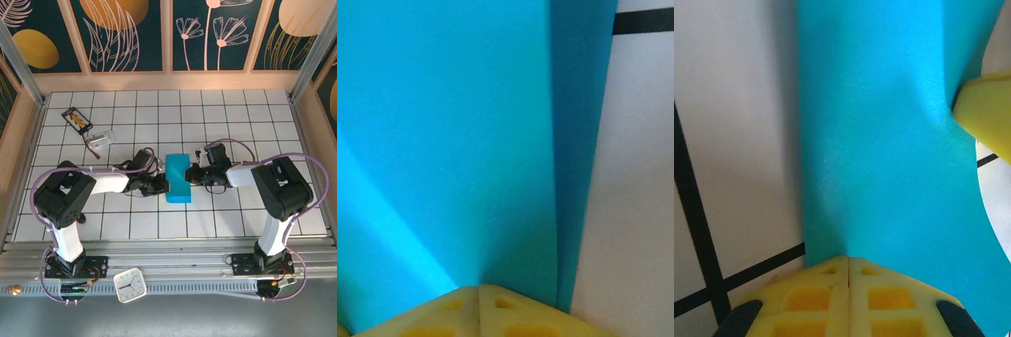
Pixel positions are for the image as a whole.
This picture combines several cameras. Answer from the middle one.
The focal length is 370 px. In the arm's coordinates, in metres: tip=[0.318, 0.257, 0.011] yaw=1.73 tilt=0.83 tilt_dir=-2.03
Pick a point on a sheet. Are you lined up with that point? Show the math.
Sheet: at (438, 128)
Spot straight below the gripper: (488, 301)
Offset right in the picture ≈ -0.007 m
Offset up in the picture ≈ 0.046 m
Picture right, in the arm's axes = (cos(yaw), sin(yaw)) = (cos(1.73), sin(1.73)) = (-0.159, 0.987)
Picture up, in the arm's axes = (-sin(yaw), cos(yaw)) = (-0.987, -0.159)
Move = offset right * picture right + offset up * picture up = -0.007 * (-0.159, 0.987) + 0.046 * (-0.987, -0.159) = (-0.044, -0.014) m
Target = tip + move = (0.318, 0.257) + (-0.044, -0.014) = (0.274, 0.243) m
Distance to move = sqrt((-0.044)^2 + (-0.014)^2) = 0.046 m
Lined up (within 0.02 m)? 0.046 >= 0.02, so no
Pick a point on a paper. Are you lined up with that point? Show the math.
Paper: at (434, 110)
Spot straight below the gripper: (488, 301)
Offset right in the picture ≈ -0.008 m
Offset up in the picture ≈ 0.050 m
Picture right, in the arm's axes = (cos(yaw), sin(yaw)) = (cos(1.73), sin(1.73)) = (-0.159, 0.987)
Picture up, in the arm's axes = (-sin(yaw), cos(yaw)) = (-0.987, -0.159)
Move = offset right * picture right + offset up * picture up = -0.008 * (-0.159, 0.987) + 0.050 * (-0.987, -0.159) = (-0.048, -0.016) m
Target = tip + move = (0.318, 0.257) + (-0.048, -0.016) = (0.270, 0.241) m
Distance to move = sqrt((-0.048)^2 + (-0.016)^2) = 0.051 m
Lined up (within 0.02 m)? 0.051 >= 0.02, so no
